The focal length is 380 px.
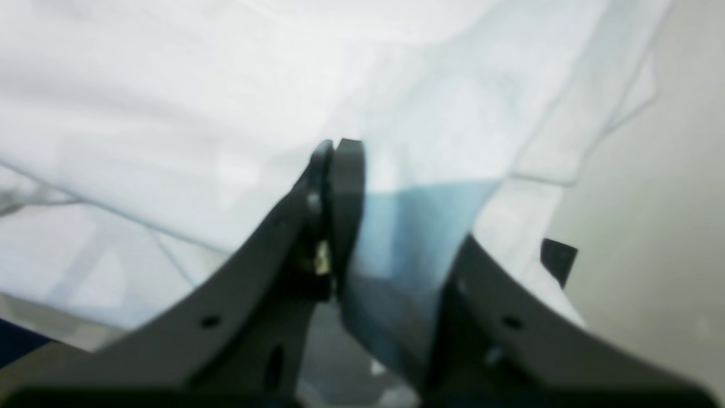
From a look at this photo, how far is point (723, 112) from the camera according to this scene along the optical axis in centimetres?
11.4

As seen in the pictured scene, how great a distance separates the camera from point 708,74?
0.113m

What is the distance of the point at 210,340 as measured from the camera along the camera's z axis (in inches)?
2.27

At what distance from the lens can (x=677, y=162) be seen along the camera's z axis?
0.393ft

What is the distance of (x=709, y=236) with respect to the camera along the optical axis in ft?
0.393
